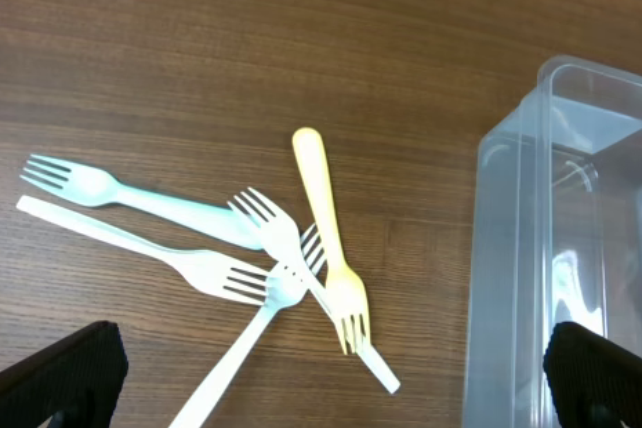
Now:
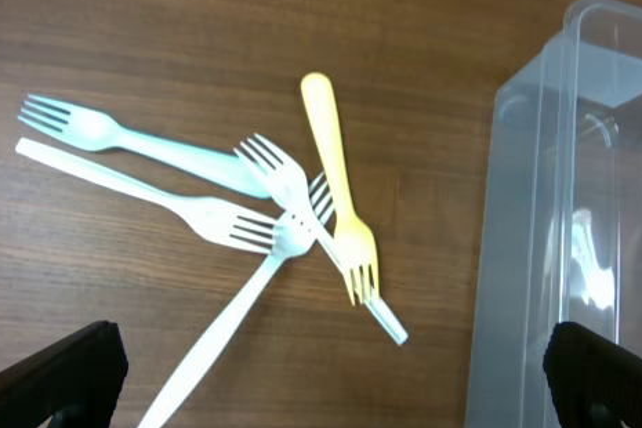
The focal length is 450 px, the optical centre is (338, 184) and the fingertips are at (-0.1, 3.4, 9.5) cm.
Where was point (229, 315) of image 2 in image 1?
[223, 368]
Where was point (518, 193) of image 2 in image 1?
[503, 240]
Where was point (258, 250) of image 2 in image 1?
[252, 302]
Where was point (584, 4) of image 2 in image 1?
[555, 64]
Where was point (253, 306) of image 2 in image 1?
[247, 356]
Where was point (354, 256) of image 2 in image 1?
[345, 304]
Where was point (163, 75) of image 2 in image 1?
[160, 131]
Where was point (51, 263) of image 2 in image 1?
[48, 317]
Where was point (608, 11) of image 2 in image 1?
[579, 69]
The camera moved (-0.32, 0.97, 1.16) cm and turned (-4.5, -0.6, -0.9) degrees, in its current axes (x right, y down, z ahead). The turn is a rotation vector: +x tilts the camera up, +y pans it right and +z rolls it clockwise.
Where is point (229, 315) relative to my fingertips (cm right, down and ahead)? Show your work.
In image 1: (223, 368)
Lens distortion: small
With the camera's turn undone = (223, 368) rotated by (4.5, 0.6, 0.9) degrees = (229, 326)
Parallax in y = 326 - 315 = 11 px
Pixels from centre = 326 - 184 = 142 px
Depth = (focal length × move down - pixels from centre × move ahead) / parallax = (450 × 0.97 - 142 × 1.16) / 11 = (436.5 - 164.72) / 11 = 271.78 / 11 = 24.7 cm
Right of the camera = (x - centre x) × depth / focal length = (229 - 338) × 24.7 / 450 = -6.0 cm
Down from the camera = (y - centre y) × depth / focal length = (315 - 184) × 24.7 / 450 = 7.2 cm
From the fingertips = (right, down, depth) - fingertips = (-6.0, 7.2, 24.7) - (-0.1, 3.4, 9.5) = (-5.9, 3.8, 15.2) cm
Between the fingers? no
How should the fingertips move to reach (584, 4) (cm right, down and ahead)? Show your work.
In image 1: (555, 64)
Lens distortion: small
With the camera's turn undone = (555, 64) rotated by (4.5, 0.6, 0.9) degrees = (568, 28)
Parallax in y = 28 - 4 = 24 px
Pixels from centre = 28 - 184 = -156 px
Depth = (focal length × move down - pixels from centre × move ahead) / parallax = (450 × 0.97 - (-156) × 1.16) / 24 = (436.5 - (-180.96)) / 24 = 617.46 / 24 = 25.7 cm
Right of the camera ≈ 14.2 cm
Down from the camera ≈ -10.4 cm
From the fingertips = (right, down, depth) - fingertips = (14.2, -10.4, 25.7) - (-0.1, 3.4, 9.5) = (14.3, -13.8, 16.2) cm
Between the fingers? no
